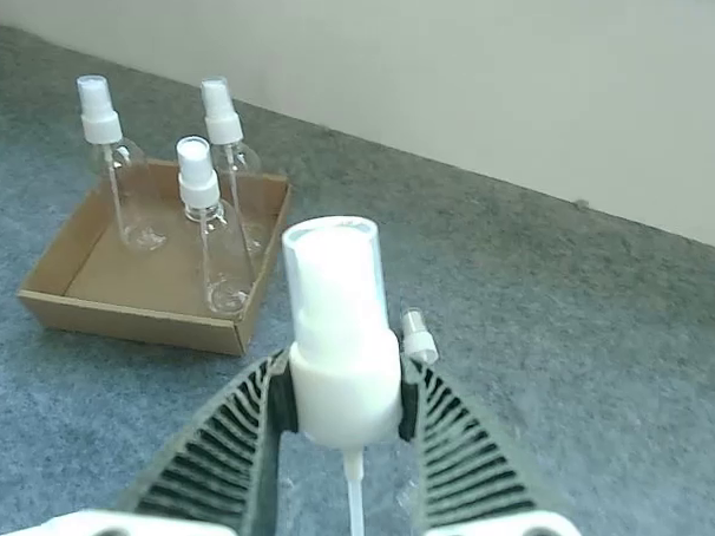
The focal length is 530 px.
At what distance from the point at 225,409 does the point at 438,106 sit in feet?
1.420

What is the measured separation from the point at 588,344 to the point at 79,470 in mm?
358

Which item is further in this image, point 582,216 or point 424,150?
point 424,150

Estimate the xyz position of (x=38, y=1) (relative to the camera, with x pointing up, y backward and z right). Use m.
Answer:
(0.298, -0.603, -0.357)

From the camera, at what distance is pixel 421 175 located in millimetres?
516

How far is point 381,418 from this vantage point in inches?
4.51

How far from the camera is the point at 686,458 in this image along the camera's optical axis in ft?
1.138

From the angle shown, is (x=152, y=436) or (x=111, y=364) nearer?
(x=152, y=436)

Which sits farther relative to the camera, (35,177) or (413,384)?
(35,177)

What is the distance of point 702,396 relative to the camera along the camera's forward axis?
0.376m

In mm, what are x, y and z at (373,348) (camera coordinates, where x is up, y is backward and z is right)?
(-17, -112, 3)

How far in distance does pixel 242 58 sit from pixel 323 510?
0.429m

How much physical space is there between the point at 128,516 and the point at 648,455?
364 mm

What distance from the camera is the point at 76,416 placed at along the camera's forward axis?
35.6cm

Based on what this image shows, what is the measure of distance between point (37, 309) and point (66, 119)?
0.262m

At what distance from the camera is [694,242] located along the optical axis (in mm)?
471

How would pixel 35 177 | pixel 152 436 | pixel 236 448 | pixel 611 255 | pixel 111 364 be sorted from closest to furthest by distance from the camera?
pixel 236 448 → pixel 152 436 → pixel 111 364 → pixel 611 255 → pixel 35 177

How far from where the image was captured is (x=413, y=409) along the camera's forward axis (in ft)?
0.373

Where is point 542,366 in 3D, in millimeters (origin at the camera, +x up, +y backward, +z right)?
(-72, -387, 135)

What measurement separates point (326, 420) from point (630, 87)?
0.400 meters

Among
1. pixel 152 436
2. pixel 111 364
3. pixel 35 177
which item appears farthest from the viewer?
pixel 35 177

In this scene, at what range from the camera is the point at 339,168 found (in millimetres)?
520

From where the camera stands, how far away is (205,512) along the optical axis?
8.1 cm
